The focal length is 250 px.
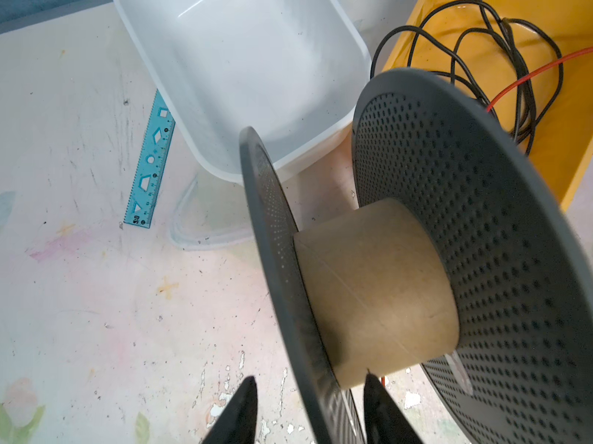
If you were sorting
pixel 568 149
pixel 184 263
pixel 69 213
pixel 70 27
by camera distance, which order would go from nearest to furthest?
pixel 568 149 < pixel 184 263 < pixel 69 213 < pixel 70 27

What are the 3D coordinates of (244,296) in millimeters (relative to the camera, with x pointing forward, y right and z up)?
(255, -54, -72)

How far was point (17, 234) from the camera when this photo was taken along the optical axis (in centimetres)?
29.9

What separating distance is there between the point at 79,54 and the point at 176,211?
0.222m

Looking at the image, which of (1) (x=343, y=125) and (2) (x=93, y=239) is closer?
(1) (x=343, y=125)

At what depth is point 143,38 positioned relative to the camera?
24.9cm

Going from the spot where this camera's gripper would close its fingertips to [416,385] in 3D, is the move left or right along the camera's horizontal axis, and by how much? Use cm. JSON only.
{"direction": "right", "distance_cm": 11.1}

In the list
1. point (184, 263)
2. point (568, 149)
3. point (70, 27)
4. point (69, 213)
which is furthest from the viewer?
point (70, 27)

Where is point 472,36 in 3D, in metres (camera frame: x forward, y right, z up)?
(0.264, 0.182, 0.177)

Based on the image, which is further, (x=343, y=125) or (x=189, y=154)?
(x=189, y=154)

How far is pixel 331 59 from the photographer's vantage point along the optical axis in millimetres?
260

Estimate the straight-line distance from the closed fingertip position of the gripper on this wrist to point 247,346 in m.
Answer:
0.176

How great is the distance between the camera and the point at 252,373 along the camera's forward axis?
24.2 centimetres

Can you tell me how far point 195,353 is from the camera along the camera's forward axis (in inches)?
9.92

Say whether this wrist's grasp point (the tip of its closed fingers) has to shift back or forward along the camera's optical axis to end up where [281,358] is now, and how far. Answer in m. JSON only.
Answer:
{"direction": "forward", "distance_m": 0.151}

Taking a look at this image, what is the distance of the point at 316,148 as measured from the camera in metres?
0.218

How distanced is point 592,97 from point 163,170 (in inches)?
15.72

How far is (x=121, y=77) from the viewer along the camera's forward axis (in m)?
0.315

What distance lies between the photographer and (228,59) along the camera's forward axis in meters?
0.299

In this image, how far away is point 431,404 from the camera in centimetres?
21.7

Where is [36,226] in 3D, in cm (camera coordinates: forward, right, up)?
(29.7, -29.4, -0.5)

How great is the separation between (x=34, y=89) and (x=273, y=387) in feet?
1.399

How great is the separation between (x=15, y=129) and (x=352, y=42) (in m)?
0.393

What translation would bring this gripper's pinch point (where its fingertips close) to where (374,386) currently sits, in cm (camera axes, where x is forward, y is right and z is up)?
(-1.0, 2.3, 0.6)

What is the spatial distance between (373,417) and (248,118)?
27.8 centimetres

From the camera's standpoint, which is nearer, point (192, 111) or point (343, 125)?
point (343, 125)

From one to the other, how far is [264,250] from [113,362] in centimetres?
29.7
